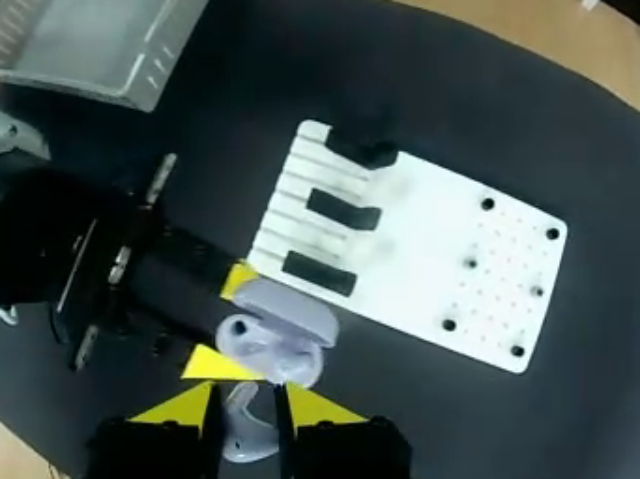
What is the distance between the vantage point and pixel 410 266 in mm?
359

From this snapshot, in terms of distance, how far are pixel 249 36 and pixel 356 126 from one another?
0.165 meters

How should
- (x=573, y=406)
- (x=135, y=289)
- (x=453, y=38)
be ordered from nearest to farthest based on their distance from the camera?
(x=135, y=289) < (x=573, y=406) < (x=453, y=38)

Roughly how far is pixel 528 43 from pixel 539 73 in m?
1.095

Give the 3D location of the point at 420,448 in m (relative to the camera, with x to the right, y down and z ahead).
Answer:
(0.105, 0.203, 0.344)

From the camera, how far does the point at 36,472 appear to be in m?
1.096

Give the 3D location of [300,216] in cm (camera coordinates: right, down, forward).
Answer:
(-1.8, -2.2, 36.9)

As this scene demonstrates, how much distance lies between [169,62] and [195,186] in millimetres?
152

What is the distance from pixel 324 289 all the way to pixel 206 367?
0.639ft

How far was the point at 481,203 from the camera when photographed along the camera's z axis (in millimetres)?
359

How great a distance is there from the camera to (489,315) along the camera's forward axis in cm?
35.0

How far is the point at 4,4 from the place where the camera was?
1.192 ft

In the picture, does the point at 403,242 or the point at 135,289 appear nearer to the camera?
the point at 135,289

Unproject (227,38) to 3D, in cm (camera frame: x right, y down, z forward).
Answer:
(-10.0, -23.3, 40.6)

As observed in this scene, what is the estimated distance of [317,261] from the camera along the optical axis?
0.347 m

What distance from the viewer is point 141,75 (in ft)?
1.131

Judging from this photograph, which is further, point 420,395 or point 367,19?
point 367,19

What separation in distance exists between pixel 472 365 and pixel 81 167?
1.555ft

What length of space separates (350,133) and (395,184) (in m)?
0.063

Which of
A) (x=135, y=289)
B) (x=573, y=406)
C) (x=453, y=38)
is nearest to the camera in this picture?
(x=135, y=289)

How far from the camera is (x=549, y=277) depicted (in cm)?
35.1

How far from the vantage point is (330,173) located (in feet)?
1.223

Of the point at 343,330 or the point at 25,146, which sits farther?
the point at 343,330
